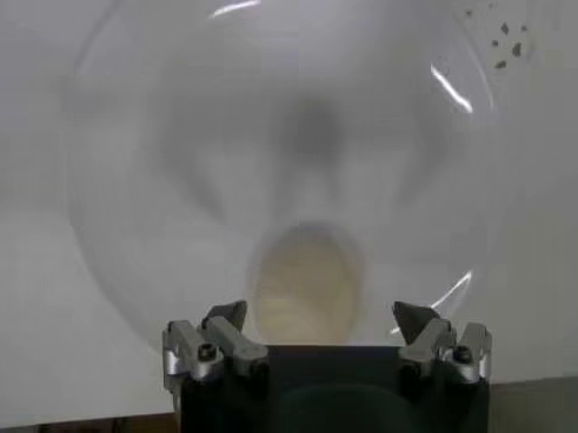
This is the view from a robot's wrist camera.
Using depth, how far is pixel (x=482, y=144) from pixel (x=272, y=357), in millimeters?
245 mm
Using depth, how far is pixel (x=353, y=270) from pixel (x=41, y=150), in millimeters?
245 mm
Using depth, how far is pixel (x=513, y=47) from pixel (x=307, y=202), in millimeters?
214 mm
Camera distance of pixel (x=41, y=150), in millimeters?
277 mm
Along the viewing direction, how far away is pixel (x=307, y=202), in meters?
0.298 m
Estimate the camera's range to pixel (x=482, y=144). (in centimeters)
30.2 cm
